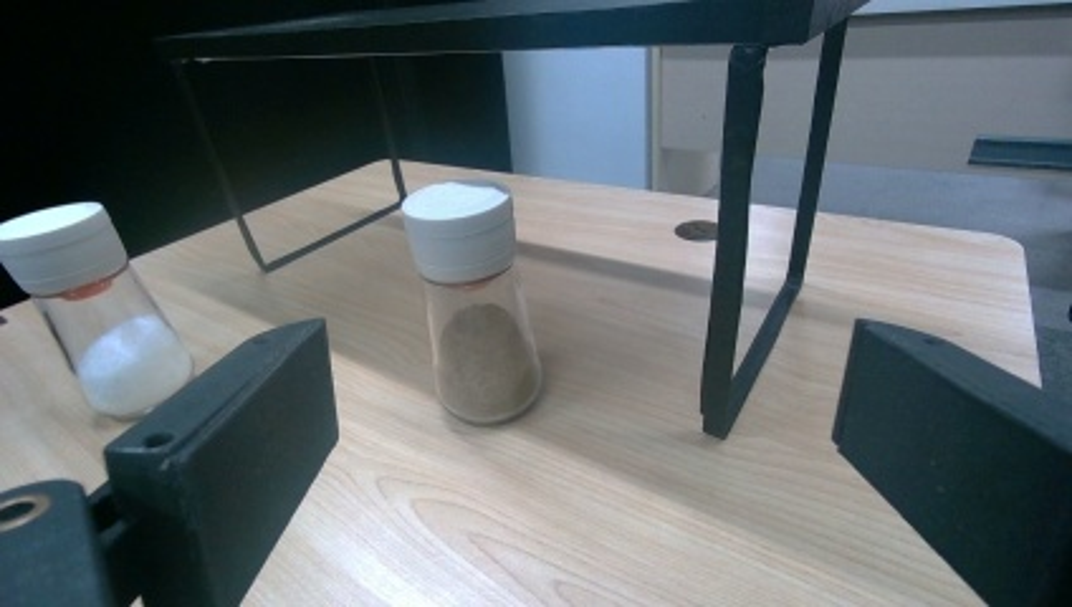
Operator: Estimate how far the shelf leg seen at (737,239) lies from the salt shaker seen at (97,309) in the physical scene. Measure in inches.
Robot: approx. 17.1in
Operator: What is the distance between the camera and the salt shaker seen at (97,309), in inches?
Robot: approx. 15.5in
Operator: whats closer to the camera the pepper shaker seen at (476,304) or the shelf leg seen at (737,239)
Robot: the shelf leg
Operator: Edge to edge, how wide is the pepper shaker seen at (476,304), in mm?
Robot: approx. 62mm
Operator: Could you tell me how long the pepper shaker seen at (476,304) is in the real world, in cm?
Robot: approx. 16.7cm
